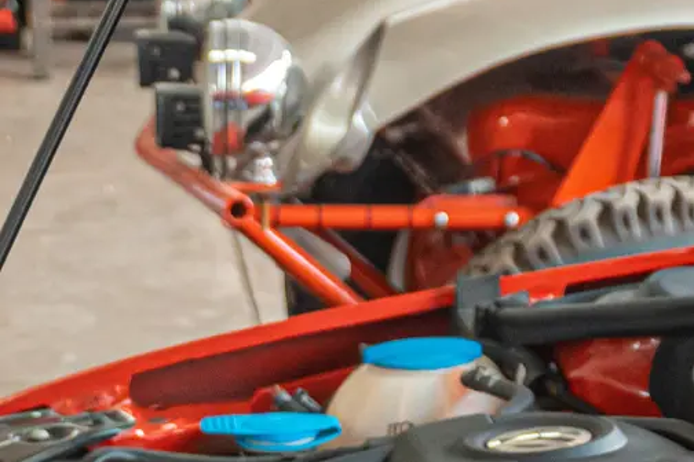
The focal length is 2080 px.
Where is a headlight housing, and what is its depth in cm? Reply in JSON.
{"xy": [338, 120], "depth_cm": 290.2}
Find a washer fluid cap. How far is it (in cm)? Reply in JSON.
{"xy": [273, 431], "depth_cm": 198.8}
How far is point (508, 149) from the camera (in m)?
3.145
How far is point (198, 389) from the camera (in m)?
2.258
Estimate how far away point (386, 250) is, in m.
3.293
